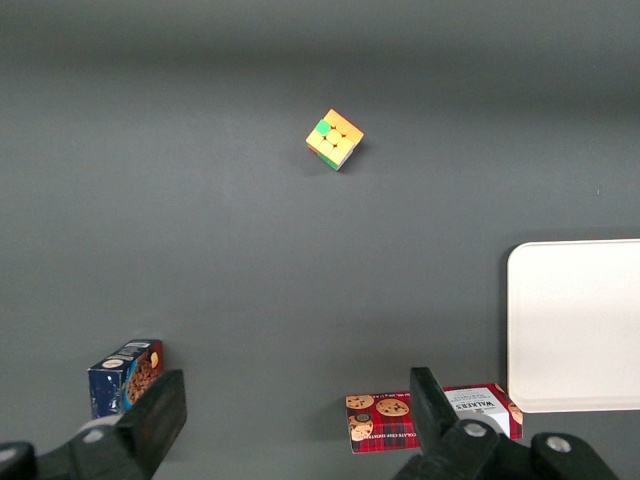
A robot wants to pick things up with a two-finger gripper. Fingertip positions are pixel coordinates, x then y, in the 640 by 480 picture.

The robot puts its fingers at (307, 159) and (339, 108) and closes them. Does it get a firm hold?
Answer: Yes

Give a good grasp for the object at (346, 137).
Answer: [[312, 124], [355, 159]]

